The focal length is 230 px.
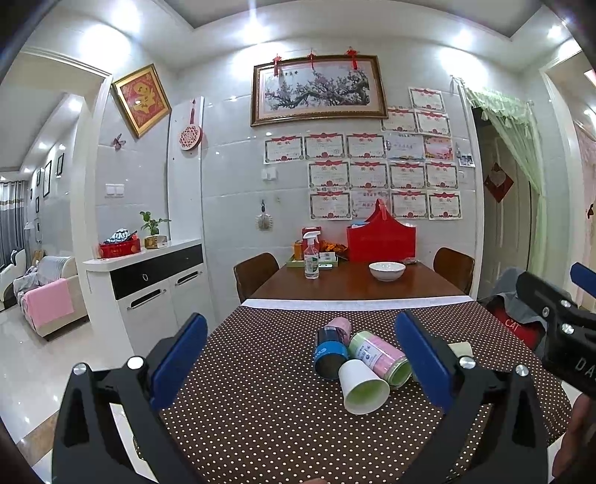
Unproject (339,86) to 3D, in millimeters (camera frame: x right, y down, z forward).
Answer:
(283, -1170, 1331)

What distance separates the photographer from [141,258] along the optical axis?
3.449 ft

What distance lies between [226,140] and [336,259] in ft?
3.90

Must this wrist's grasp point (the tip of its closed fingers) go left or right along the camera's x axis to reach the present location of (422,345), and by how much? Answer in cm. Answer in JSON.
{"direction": "right", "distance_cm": 5.2}

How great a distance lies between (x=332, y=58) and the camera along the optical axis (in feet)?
4.22

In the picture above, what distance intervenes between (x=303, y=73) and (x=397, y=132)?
2.683 ft

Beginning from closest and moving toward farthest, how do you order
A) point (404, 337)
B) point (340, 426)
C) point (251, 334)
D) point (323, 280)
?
point (404, 337), point (340, 426), point (251, 334), point (323, 280)

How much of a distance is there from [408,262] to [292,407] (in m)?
1.12

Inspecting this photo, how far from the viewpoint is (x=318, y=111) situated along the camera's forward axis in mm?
1393

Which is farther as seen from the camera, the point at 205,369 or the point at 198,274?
the point at 198,274

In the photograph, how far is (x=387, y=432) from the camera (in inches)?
9.48

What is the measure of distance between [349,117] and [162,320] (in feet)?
5.92

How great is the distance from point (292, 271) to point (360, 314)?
59.2 cm

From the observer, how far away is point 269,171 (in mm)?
1534

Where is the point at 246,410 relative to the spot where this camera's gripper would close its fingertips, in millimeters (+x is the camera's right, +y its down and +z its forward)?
(-90, 237, 179)

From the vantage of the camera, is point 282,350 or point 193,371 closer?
point 193,371

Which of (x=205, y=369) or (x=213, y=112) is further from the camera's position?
(x=213, y=112)

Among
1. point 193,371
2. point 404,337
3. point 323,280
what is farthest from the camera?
point 323,280

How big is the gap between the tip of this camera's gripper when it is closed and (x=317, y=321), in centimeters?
54.2

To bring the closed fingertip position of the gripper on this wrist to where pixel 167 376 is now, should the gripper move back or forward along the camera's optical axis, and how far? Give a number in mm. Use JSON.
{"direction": "back", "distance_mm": 64}

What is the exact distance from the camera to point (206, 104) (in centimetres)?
151.6

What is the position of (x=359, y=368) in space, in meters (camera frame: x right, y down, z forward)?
(0.100, 0.199, 0.339)

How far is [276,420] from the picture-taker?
0.29 meters

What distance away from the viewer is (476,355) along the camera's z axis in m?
0.36

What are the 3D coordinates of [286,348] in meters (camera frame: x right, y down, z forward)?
(-0.032, 0.235, 0.509)

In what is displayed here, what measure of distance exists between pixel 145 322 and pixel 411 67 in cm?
252.4

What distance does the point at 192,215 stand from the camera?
1668mm
